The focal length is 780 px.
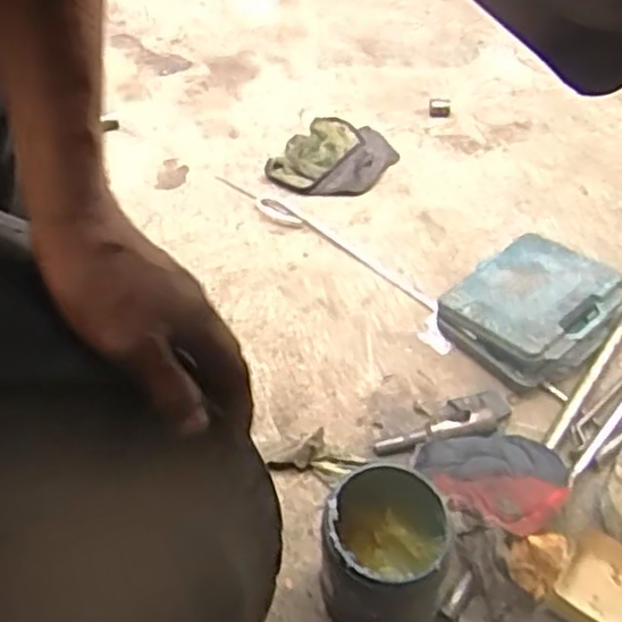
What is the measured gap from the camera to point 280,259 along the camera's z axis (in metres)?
1.27

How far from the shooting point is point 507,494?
99.1 cm

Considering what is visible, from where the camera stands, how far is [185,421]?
401 millimetres

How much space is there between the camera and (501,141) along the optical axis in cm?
147.0

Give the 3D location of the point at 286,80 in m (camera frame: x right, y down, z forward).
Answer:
(-0.051, -0.486, 1.576)

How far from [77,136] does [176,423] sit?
0.495 feet

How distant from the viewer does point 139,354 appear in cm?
36.7

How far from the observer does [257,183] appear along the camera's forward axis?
138.7 centimetres

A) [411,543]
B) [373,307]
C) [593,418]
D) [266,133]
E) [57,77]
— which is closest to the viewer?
[57,77]

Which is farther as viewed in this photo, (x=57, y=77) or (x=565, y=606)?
(x=565, y=606)

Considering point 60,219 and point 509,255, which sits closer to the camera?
point 60,219

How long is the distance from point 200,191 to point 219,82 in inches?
12.86

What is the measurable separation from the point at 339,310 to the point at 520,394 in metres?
0.29

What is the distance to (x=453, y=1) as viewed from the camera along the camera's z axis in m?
1.79

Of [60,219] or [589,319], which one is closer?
[60,219]

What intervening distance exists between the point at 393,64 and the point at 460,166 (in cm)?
35.1

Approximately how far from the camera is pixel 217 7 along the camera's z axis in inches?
66.62

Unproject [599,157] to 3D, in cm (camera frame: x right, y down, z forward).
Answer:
(53.0, -28.8, 143.2)

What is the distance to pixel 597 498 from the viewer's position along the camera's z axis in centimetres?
102.3

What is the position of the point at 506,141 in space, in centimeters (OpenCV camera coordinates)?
(37.0, -32.5, 146.0)

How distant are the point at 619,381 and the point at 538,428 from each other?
5.48 inches

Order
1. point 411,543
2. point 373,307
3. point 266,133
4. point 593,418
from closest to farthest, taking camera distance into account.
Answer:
point 411,543 → point 593,418 → point 373,307 → point 266,133

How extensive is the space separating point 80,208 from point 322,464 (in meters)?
0.74
